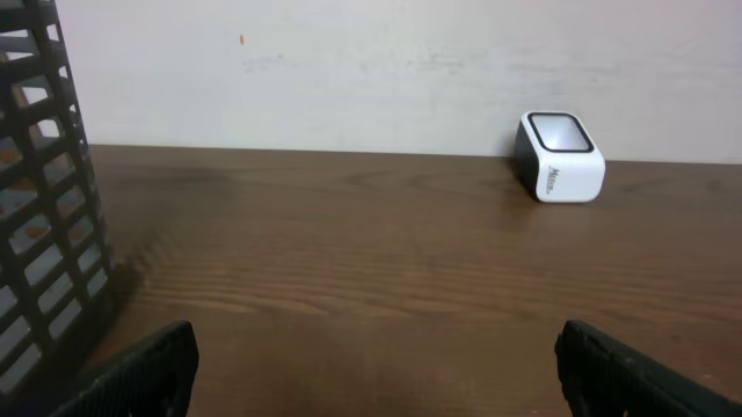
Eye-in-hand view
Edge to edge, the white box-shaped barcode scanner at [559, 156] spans 12.6 centimetres.
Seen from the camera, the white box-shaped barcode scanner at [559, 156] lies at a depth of 46.3 centimetres.
